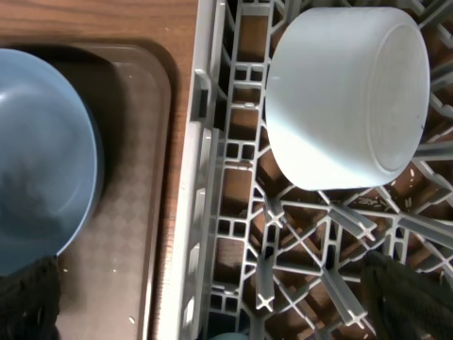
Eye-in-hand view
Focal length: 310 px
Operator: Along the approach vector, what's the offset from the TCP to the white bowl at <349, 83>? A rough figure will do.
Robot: About 8 centimeters.
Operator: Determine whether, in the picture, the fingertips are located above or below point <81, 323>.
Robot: The fingertips appear above point <81, 323> in the picture.
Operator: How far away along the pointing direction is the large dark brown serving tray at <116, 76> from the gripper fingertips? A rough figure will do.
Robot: Close to 24 centimeters.
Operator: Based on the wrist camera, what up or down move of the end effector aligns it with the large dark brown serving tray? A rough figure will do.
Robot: Moving 3 centimeters up aligns it.
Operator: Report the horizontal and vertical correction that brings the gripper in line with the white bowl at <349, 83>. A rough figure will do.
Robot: That's 7 centimeters to the right and 5 centimeters up.
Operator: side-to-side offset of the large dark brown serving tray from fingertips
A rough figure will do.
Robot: For the large dark brown serving tray: 9 centimeters to the left.
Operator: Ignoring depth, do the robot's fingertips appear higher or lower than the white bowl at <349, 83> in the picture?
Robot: The robot's fingertips are lower in the picture.
